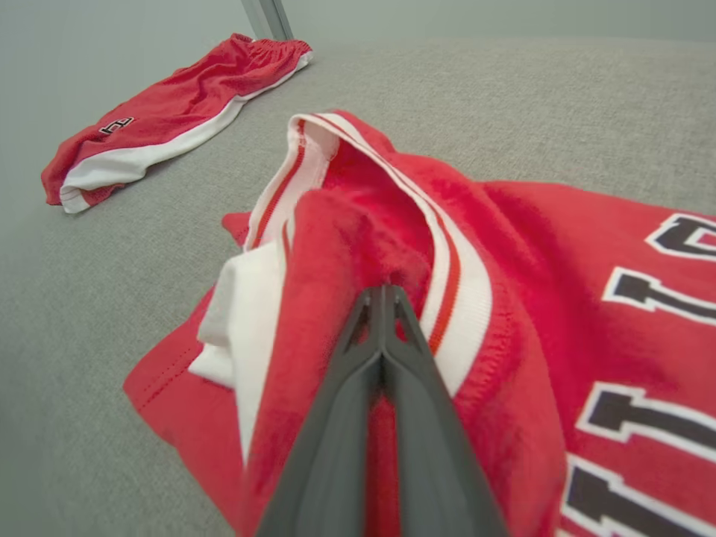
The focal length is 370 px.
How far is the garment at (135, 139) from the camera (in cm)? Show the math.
Physical span ~ 27.9 cm
Edge pixels: (47, 195), (295, 40)
Span in the image = sqrt((295 - 47)**2 + (195 - 40)**2) = 292 px
Distance from the camera = focal length * physical span / span in the image = 370 * 27.9 / 292 = 35.4 cm
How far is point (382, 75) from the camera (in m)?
0.317
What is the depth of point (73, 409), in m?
0.187
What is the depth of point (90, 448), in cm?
17.0
